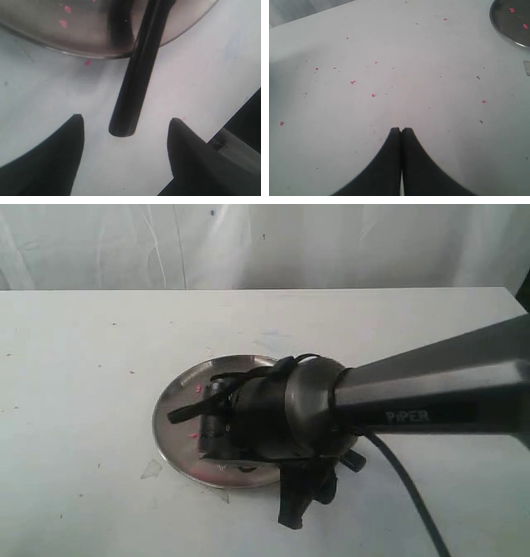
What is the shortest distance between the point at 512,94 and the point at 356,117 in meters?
0.225

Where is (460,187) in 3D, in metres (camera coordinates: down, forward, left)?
(0.031, 0.064, -0.019)

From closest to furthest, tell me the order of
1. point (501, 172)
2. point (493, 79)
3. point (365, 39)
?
point (501, 172) < point (493, 79) < point (365, 39)

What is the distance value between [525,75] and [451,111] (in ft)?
0.381

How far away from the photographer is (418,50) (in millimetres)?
389

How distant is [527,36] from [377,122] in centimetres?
27.3

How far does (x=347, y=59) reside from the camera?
0.433 metres

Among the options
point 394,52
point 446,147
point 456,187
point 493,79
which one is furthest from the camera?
point 394,52

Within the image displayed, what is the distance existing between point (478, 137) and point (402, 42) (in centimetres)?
25.4

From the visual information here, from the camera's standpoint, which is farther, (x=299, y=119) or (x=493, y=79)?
(x=299, y=119)

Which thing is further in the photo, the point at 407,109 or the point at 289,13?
the point at 289,13

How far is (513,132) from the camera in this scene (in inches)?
9.31

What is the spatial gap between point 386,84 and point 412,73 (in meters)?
0.049

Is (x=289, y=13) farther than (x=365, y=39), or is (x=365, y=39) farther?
(x=289, y=13)

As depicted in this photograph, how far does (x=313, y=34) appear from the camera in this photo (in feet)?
1.879

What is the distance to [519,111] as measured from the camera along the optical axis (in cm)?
25.1

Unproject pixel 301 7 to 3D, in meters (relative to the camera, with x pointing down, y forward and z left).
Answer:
(-0.304, 0.761, 0.365)

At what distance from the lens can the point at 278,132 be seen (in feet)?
1.122

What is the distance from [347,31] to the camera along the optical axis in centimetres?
52.7

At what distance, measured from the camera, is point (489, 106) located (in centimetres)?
26.7

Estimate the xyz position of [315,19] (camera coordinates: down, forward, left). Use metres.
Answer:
(-0.222, 0.649, 0.266)

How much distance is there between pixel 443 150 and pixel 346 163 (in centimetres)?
12.8

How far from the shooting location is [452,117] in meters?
0.270
